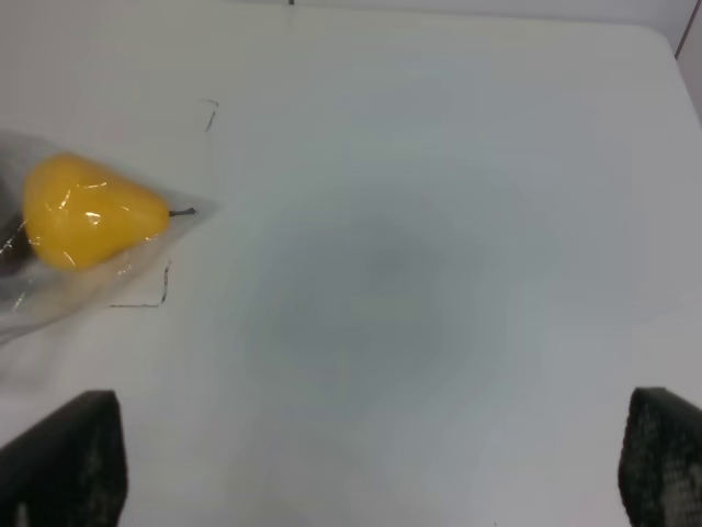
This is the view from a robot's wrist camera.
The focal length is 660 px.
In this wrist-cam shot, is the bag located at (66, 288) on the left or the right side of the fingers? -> Left.
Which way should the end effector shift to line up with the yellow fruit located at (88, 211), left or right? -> Left.
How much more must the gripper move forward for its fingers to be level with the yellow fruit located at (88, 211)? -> 32cm.
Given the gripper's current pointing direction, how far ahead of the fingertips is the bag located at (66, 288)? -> 33cm.
